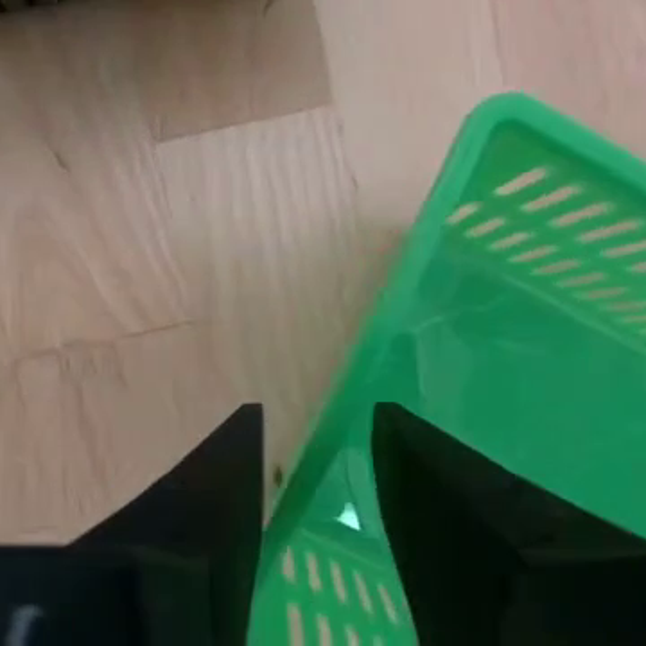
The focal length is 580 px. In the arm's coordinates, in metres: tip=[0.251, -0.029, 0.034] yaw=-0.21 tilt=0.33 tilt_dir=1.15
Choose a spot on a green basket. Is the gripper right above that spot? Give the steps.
Green basket: pixel (600, 331)
Spot straight below the gripper: (293, 394)
Offset right in the image ≈ 0.075 m
Offset up in the image ≈ 0.016 m
Image right, in the arm's axes = (cos(yaw), sin(yaw)) = (cos(-0.21), sin(-0.21)) = (0.978, -0.208)
Image up, in the arm's axes = (-sin(yaw), cos(yaw)) = (0.208, 0.978)
Move = offset right × image right + offset up × image up = 0.075 × (0.978, -0.208) + 0.016 × (0.208, 0.978) = (0.077, 0.000) m
Target = tip + move = (0.251, -0.029) + (0.077, 0.000) = (0.328, -0.029) m
Length of the move = √(0.077² + 0.000²) = 0.077 m
Lined up (within 0.02 m)? 0.077 ≥ 0.02, so no
